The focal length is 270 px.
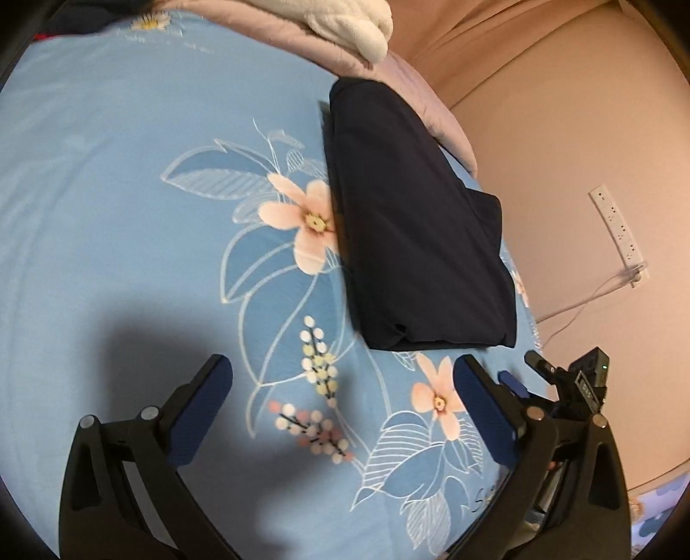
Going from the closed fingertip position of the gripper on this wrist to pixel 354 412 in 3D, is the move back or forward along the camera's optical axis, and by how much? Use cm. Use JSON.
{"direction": "forward", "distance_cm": 3.3}

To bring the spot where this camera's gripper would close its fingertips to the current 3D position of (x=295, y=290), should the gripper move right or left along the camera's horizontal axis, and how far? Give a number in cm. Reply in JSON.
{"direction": "left", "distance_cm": 3.3}

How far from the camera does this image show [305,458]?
0.419 ft

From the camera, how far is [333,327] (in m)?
0.184

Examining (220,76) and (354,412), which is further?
(220,76)

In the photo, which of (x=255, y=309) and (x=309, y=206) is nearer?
(x=255, y=309)

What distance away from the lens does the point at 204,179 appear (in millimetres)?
155

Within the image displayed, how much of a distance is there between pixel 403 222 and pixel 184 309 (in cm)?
17.9

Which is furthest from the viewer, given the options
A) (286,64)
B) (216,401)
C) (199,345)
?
(286,64)

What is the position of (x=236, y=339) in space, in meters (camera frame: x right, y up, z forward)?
(-0.059, -0.030, 0.135)

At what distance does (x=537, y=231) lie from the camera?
0.931 meters

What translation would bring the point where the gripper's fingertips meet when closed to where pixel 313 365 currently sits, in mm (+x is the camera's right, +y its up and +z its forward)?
(-20, -16, 31)

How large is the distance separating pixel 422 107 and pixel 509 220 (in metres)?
0.781

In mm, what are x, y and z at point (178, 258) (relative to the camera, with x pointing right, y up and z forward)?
(-92, 14, 127)

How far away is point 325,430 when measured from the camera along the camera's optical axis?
0.477ft

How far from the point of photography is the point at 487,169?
1.104 metres

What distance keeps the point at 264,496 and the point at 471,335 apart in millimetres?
235

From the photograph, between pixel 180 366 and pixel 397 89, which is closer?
pixel 180 366

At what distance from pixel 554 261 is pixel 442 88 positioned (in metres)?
0.966

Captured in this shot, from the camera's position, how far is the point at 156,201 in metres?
0.125

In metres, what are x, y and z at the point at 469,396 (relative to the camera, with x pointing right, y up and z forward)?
(0.049, -0.045, 0.093)

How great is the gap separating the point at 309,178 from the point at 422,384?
21.2 centimetres

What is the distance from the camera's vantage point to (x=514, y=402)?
7.3 centimetres

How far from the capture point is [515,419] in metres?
0.065

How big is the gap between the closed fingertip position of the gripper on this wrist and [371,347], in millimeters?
70

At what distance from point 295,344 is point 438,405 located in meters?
0.154

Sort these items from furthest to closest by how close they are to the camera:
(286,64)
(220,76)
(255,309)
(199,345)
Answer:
1. (286,64)
2. (220,76)
3. (255,309)
4. (199,345)
